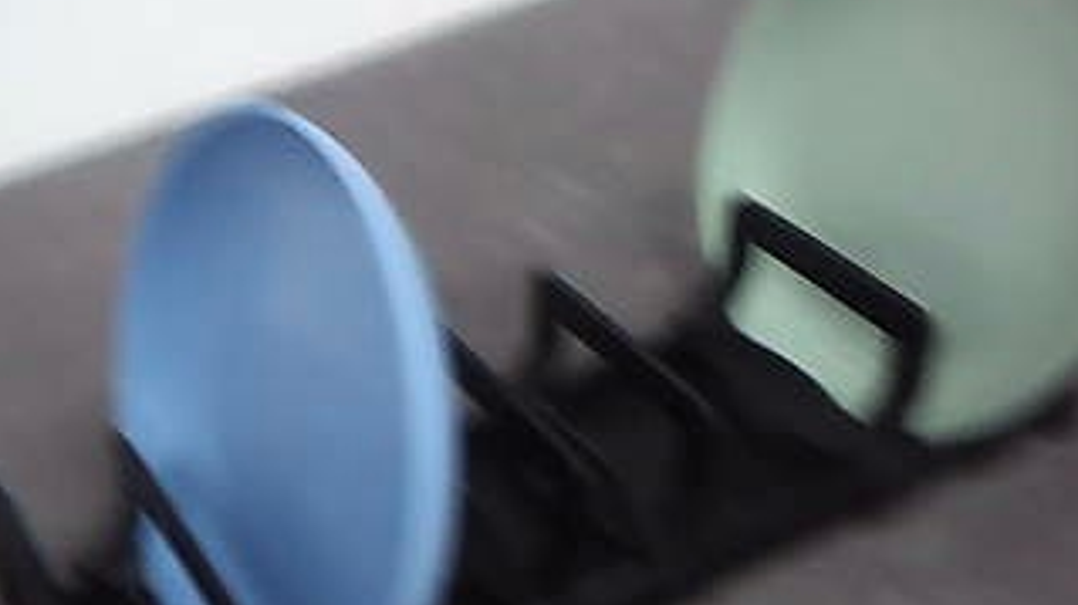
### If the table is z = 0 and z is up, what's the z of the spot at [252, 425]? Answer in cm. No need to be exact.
Its height is 7 centimeters.

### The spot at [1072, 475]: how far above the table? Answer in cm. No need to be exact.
It's 0 centimeters up.

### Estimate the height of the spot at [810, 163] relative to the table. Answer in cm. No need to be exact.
It's 7 centimeters up.

